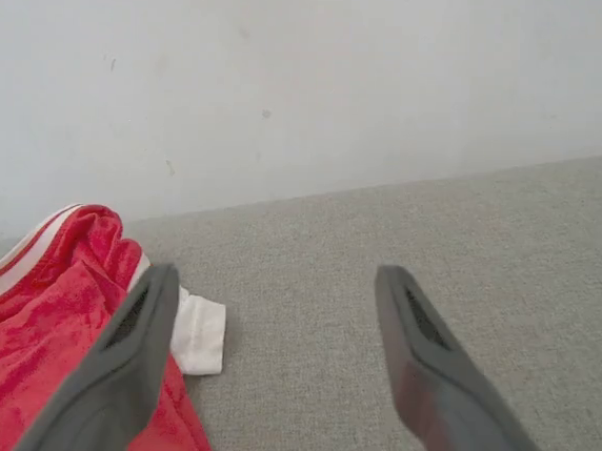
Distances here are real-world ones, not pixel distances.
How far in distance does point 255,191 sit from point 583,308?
411 millimetres

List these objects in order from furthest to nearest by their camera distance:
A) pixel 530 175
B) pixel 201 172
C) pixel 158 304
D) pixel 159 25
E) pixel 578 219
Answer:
pixel 201 172 > pixel 159 25 > pixel 530 175 > pixel 578 219 > pixel 158 304

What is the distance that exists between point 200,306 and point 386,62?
0.364 m

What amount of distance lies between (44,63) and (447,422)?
59.3 cm

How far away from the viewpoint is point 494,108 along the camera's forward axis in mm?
583

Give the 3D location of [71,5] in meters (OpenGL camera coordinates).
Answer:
(-0.236, 0.225, -0.515)

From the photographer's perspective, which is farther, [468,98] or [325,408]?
[468,98]

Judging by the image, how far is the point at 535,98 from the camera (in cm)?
57.7

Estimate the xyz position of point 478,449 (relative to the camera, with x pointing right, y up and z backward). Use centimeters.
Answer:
(2.3, -2.9, -7.0)

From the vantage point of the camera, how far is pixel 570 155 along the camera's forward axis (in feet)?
2.015

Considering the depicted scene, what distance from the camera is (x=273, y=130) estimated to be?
59.2cm

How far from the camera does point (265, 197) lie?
25.03 inches

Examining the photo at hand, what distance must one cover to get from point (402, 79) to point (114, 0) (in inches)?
12.26

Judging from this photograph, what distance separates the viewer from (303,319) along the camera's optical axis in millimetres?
308

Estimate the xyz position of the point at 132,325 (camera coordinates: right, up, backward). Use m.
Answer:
(-0.030, -0.018, -0.092)

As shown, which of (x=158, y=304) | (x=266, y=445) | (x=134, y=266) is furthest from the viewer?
(x=134, y=266)

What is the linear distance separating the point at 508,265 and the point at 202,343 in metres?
0.195

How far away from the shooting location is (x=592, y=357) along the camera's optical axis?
0.262 meters

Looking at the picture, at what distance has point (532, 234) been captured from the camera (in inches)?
14.35

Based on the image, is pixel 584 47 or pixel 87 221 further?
pixel 584 47

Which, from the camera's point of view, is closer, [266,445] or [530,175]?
[266,445]

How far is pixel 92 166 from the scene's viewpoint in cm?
61.2

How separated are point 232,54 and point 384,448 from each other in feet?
1.425
